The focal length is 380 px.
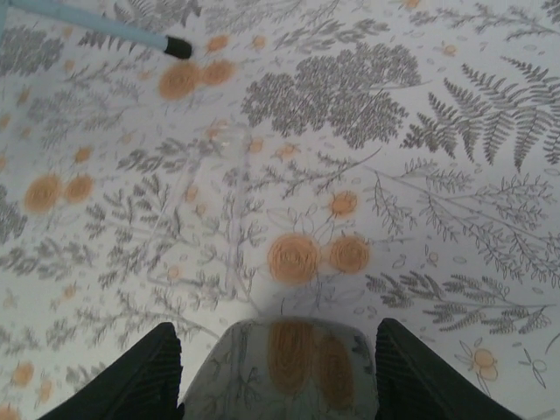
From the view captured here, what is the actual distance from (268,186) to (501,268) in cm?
17.5

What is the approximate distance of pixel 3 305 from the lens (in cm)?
32.0

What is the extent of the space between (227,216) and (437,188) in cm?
16.0

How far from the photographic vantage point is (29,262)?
33.1 cm

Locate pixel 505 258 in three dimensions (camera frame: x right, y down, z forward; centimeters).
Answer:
(14.7, 3.2, 24.6)

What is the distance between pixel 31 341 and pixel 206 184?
0.193 m

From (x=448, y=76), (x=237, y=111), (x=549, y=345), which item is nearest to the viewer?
(x=549, y=345)

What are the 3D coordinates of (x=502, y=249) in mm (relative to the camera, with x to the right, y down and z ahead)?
(146, 26, 248)

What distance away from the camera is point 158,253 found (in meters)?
0.305

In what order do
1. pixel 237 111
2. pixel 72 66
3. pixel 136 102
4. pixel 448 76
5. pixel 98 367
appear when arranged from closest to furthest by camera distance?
pixel 98 367, pixel 448 76, pixel 237 111, pixel 136 102, pixel 72 66

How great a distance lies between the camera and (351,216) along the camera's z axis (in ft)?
0.919

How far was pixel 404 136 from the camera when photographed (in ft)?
0.967

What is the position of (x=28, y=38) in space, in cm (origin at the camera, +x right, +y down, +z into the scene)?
(-31.6, -21.6, 46.4)

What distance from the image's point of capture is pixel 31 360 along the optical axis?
29.4 centimetres

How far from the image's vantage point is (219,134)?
33.7cm

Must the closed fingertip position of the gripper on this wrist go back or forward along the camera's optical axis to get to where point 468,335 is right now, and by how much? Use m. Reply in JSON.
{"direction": "forward", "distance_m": 0.138}

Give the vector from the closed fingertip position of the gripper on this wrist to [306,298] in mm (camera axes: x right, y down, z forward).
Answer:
(18, 28, 170)

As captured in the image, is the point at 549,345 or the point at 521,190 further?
the point at 521,190

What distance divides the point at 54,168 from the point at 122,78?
0.383ft

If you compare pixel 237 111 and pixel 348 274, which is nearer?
pixel 348 274

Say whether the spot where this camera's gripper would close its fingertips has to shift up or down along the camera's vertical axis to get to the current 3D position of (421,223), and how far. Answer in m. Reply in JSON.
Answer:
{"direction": "up", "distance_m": 0.025}

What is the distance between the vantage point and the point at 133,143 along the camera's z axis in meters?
0.356

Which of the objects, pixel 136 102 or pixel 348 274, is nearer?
pixel 348 274

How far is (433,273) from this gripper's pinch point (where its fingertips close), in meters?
0.188

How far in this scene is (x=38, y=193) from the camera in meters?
0.360

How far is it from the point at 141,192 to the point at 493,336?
0.290 meters

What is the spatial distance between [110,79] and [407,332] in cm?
41.4
